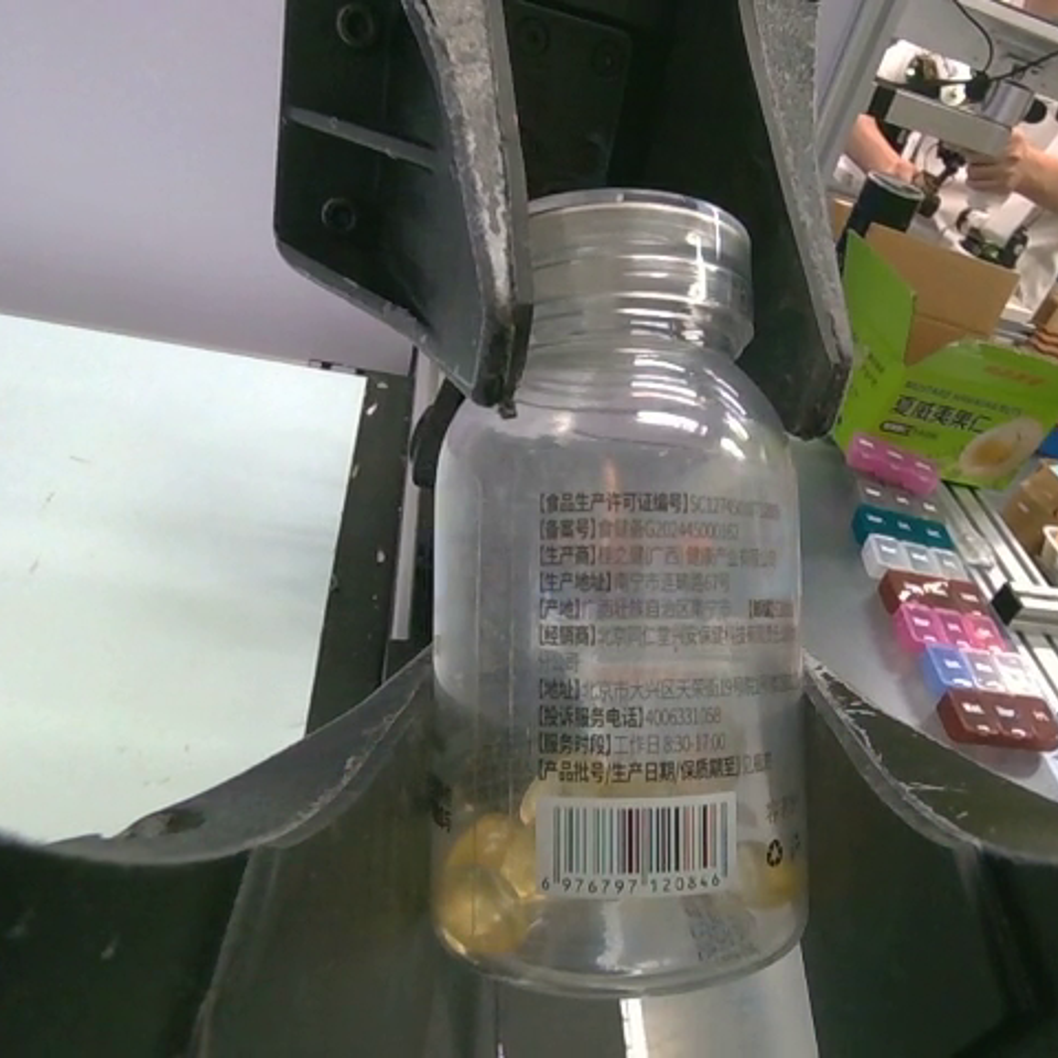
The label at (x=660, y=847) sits 99 mm from the camera.
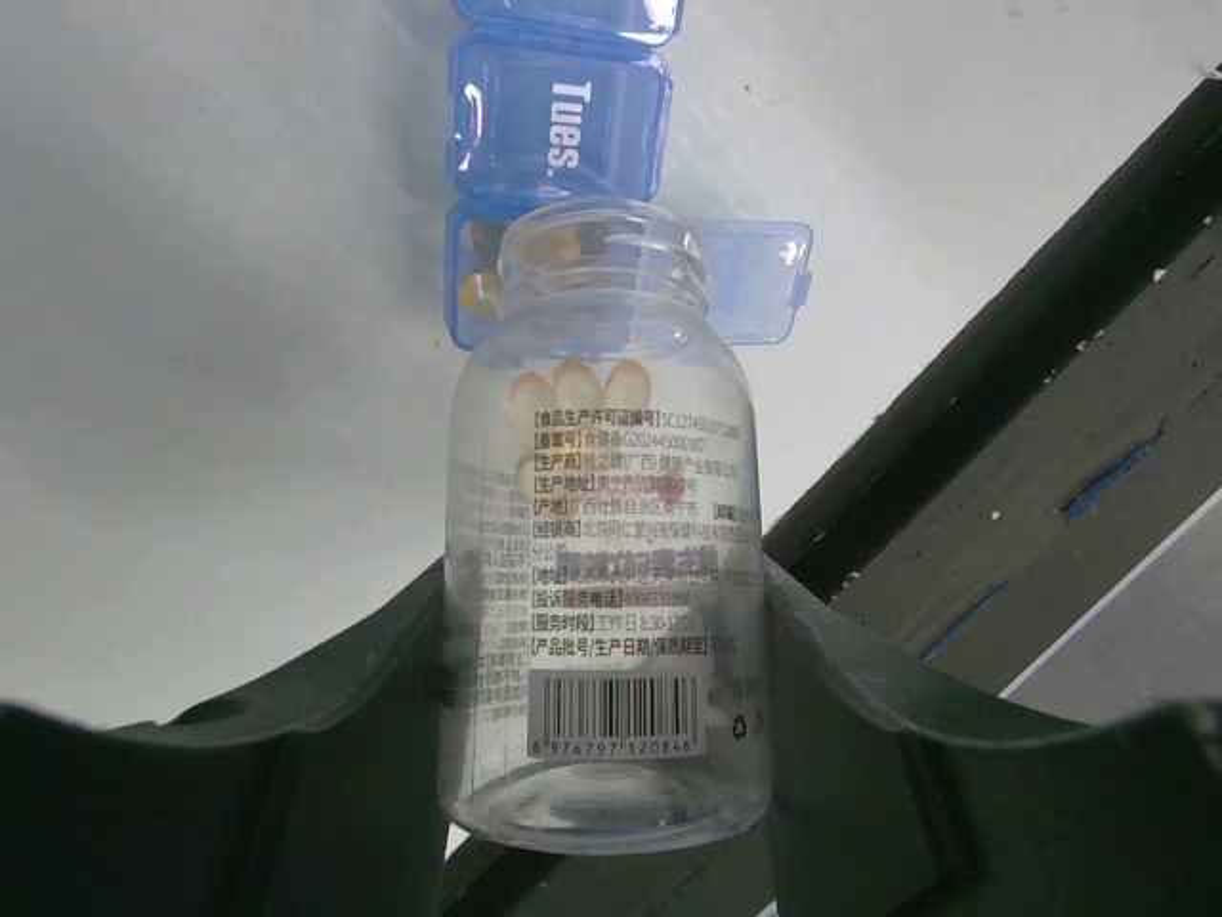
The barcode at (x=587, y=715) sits 98 mm from the camera.
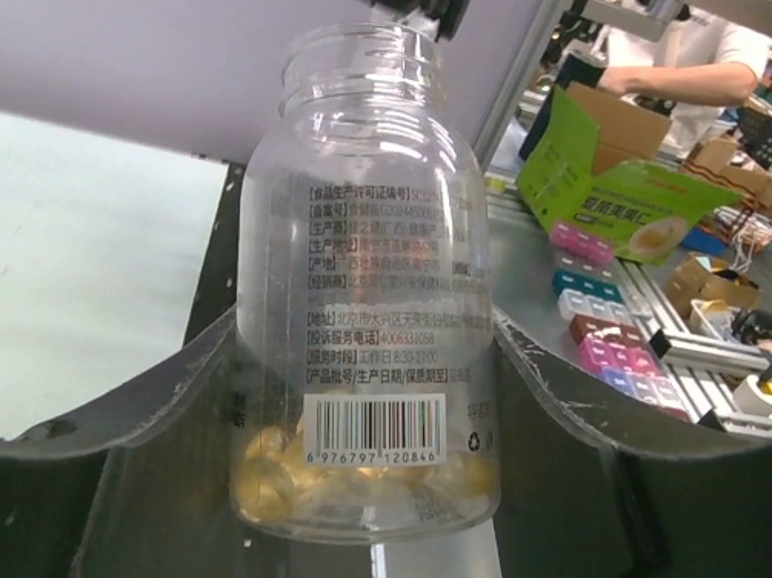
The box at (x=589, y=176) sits 813 mm from the camera.
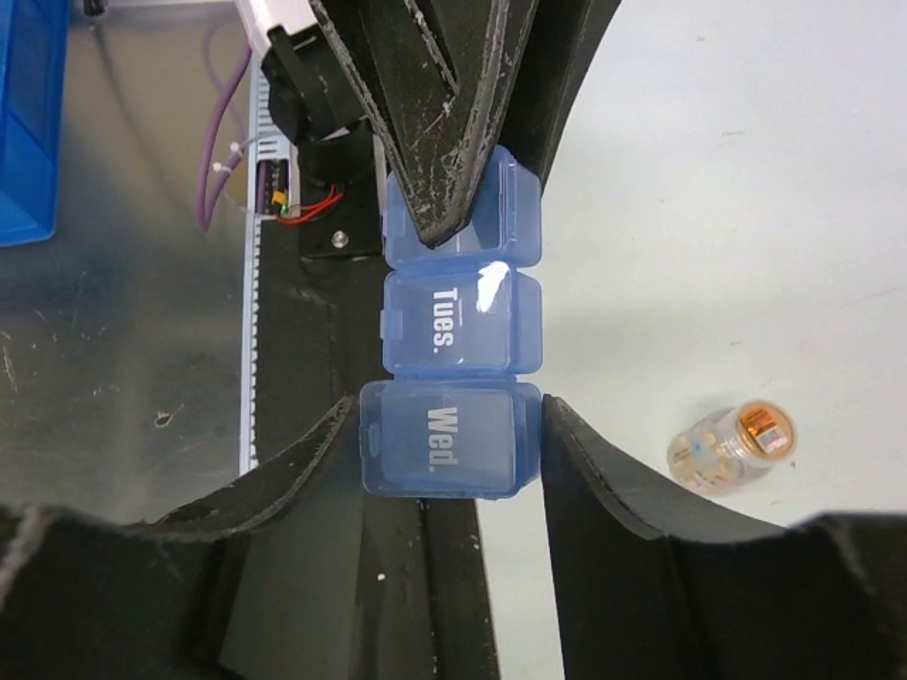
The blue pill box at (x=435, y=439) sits 137 mm from the camera.
